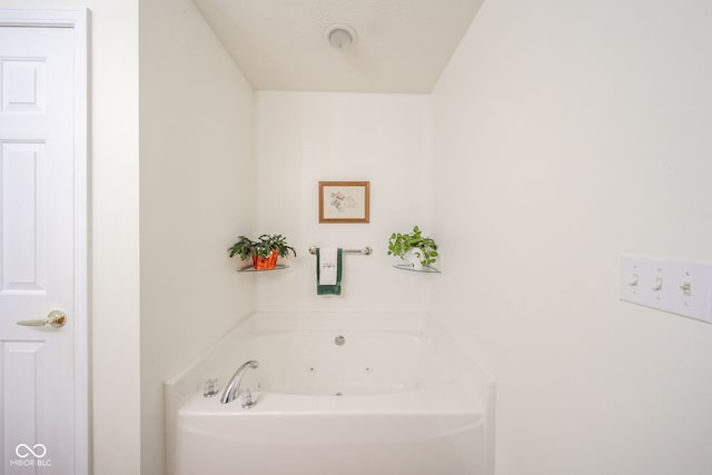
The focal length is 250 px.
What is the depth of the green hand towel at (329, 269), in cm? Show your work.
Edge pixels: (328, 248), (328, 295)
True size ~ 35.5 cm
Apparent size = 295 - 248 = 47 px
Distance = focal length * true size / apparent size = 250 * 35.5 / 47 = 188.8 cm
